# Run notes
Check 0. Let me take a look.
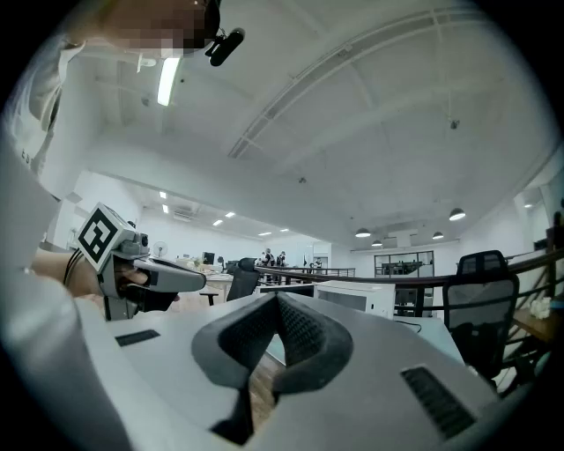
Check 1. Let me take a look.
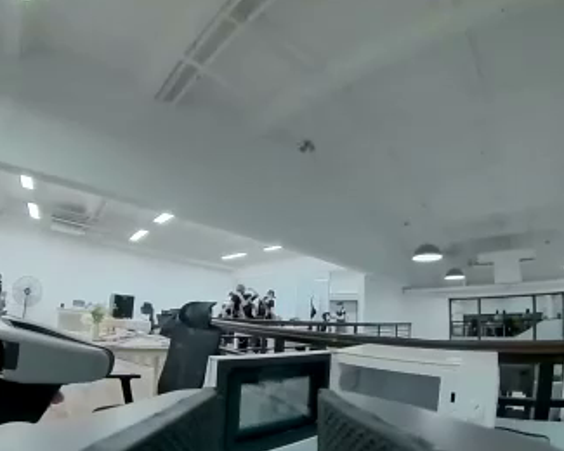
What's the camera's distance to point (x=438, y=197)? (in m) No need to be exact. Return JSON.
{"value_m": 4.6}
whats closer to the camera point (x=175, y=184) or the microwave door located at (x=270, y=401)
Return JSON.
{"value": "microwave door located at (x=270, y=401)"}
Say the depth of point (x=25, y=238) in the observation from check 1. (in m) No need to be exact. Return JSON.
{"value_m": 4.7}
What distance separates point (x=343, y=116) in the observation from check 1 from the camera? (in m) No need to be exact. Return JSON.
{"value_m": 3.3}
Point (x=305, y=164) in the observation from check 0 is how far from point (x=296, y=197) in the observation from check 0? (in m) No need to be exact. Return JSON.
{"value_m": 1.1}
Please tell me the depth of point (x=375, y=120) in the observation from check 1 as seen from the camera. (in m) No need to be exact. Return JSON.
{"value_m": 3.3}
